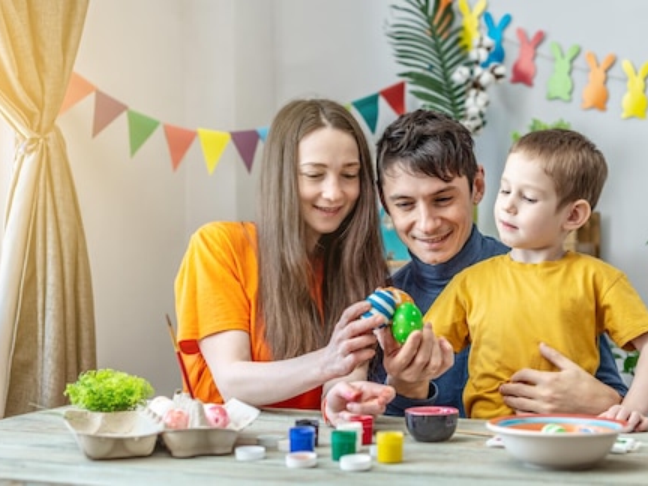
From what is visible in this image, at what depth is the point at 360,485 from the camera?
1.22 m

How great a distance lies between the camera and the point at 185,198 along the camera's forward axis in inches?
148

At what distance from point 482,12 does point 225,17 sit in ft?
3.21

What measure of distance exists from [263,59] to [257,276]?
2.09 meters

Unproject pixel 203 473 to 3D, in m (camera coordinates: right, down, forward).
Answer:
(-0.16, 0.30, 1.30)

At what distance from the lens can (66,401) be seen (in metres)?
2.84

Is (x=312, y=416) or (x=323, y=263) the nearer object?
(x=312, y=416)

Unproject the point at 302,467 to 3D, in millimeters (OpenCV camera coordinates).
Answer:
(-29, 304, 1330)

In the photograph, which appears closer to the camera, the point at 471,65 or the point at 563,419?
the point at 563,419

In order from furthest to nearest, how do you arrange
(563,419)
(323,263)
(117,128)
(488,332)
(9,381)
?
(117,128)
(9,381)
(323,263)
(488,332)
(563,419)

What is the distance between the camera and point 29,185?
280 cm

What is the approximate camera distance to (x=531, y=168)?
1.80 m

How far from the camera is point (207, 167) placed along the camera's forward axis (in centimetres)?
367

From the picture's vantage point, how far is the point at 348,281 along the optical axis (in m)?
2.08

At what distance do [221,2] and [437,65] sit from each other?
86cm

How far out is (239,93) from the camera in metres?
3.77

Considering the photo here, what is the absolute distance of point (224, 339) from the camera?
6.38 ft

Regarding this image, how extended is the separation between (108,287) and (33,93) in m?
0.77

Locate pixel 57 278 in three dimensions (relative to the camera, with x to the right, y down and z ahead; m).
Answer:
(-0.76, 0.10, 2.83)

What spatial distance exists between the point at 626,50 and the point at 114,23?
1815 mm

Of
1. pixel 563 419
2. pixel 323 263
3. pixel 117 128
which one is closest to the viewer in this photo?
pixel 563 419

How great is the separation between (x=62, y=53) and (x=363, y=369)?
154cm

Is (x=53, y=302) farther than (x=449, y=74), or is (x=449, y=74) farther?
(x=449, y=74)
